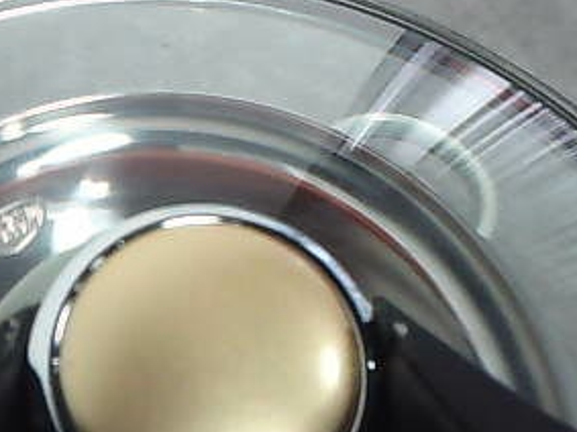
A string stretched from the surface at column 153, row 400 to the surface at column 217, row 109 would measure 107 mm.
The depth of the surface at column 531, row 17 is 582 mm.
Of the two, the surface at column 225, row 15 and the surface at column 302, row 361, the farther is the surface at column 225, row 15.
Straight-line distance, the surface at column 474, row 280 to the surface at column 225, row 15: 80 mm.
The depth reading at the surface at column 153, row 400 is 105 mm.
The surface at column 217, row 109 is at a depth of 203 mm.
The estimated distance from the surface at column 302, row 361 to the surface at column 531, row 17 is 514 mm.
